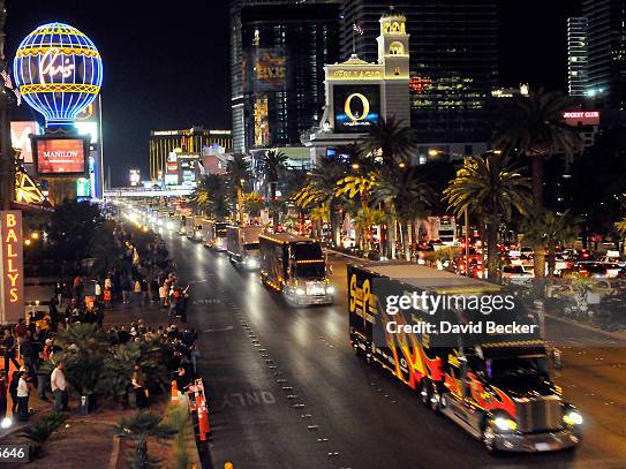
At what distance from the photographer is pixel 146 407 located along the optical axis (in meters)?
24.5

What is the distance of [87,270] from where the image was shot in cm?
6755

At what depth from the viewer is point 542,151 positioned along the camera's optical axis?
5400cm

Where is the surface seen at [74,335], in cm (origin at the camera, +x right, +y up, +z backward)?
(-690, -293, -2642)

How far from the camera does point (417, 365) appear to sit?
79.4 ft

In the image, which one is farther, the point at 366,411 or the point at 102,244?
the point at 102,244

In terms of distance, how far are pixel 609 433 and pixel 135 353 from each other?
41.0 feet

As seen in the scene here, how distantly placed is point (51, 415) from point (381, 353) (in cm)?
1067

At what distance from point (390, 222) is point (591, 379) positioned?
48843 millimetres

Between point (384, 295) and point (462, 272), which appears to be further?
point (462, 272)

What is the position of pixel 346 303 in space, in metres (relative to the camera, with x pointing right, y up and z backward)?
(1.71, -3.54, -46.82)

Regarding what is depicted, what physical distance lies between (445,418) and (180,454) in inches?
313

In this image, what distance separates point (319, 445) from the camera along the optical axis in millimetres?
21032

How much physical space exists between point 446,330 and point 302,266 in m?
23.5

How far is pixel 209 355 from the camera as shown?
1302 inches

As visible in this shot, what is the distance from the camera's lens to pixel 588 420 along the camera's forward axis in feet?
73.5

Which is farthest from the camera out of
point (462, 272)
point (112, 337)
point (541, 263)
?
point (462, 272)

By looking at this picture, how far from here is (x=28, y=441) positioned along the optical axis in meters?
20.1

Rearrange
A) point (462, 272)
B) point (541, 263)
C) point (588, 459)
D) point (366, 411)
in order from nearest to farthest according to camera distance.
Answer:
point (588, 459) < point (366, 411) < point (541, 263) < point (462, 272)

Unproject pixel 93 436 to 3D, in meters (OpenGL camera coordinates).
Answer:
(-5.13, -4.73, -21.42)

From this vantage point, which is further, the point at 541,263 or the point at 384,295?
the point at 541,263

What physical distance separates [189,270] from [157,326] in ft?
102

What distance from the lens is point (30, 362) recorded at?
90.3 ft
